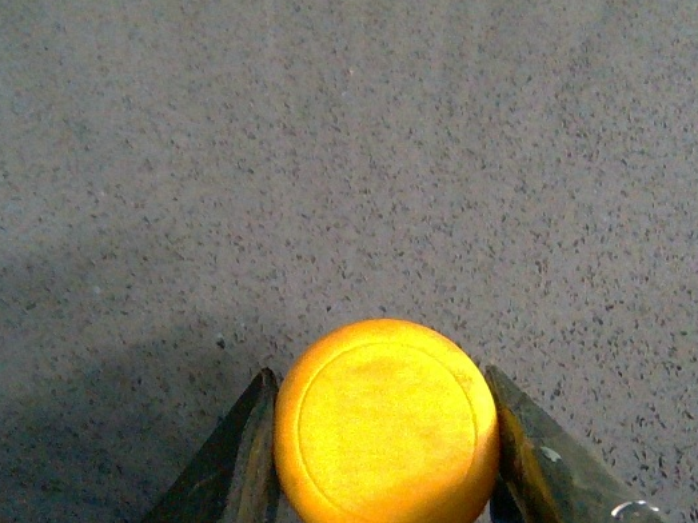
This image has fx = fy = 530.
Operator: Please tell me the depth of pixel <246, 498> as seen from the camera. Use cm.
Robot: 7.3 cm
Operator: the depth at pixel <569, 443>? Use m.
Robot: 0.077 m
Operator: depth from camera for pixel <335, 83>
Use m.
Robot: 0.283 m
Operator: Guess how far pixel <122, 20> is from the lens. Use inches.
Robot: 12.3 in
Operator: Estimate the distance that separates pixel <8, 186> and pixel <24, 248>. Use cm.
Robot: 4.0 cm
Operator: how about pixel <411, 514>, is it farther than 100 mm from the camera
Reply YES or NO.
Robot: NO
